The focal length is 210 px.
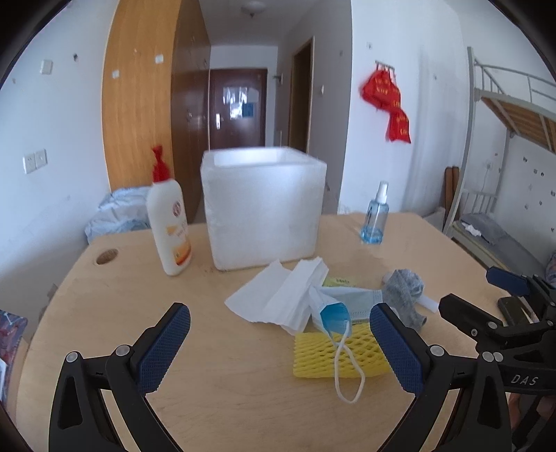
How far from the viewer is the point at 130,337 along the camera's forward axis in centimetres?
20.3

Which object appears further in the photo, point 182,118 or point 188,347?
point 182,118

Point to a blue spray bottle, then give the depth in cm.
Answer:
(375, 216), 38.9 cm

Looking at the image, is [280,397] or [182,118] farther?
[182,118]

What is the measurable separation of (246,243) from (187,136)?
1901 mm

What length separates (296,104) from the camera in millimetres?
2405

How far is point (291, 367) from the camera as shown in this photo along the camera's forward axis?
19.8 cm

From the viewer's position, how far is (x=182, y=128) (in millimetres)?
1521

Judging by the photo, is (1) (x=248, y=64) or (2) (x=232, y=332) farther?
(1) (x=248, y=64)

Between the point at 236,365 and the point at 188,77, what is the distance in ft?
7.44

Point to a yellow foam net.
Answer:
(330,353)

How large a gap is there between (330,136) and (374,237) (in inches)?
60.32

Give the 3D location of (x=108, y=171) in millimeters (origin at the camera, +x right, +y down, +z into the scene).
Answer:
(-1321, -542, 1199)

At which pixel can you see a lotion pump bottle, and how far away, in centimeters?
[170, 222], 27.4 centimeters

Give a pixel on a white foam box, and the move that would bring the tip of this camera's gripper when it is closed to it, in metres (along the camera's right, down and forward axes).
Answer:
[263,205], offset (-0.020, -0.084, 0.156)

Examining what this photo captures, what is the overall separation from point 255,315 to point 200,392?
11.8 cm

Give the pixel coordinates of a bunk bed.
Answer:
(527, 121)

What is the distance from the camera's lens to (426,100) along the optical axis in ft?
4.19

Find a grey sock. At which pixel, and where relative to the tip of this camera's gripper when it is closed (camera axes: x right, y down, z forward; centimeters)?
(405, 290), offset (17.4, 3.2, 12.3)

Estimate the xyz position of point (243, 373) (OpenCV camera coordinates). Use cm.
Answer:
(-3.6, 13.6, 18.8)

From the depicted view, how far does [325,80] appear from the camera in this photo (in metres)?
1.50

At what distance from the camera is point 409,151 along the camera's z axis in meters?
1.53

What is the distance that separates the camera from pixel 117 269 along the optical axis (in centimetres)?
30.9
